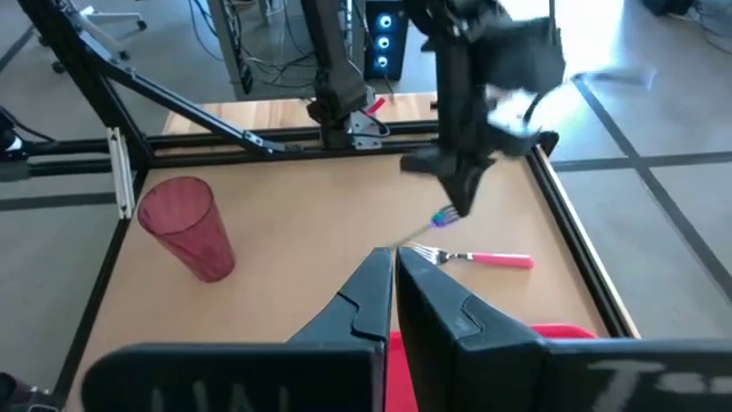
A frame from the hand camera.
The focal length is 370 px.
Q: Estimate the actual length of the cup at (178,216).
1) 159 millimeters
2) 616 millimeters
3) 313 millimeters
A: 1)
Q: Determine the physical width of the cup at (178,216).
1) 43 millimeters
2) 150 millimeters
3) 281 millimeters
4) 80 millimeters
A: 4)
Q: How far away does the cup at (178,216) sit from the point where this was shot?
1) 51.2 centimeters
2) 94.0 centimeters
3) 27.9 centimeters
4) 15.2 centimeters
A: 1)
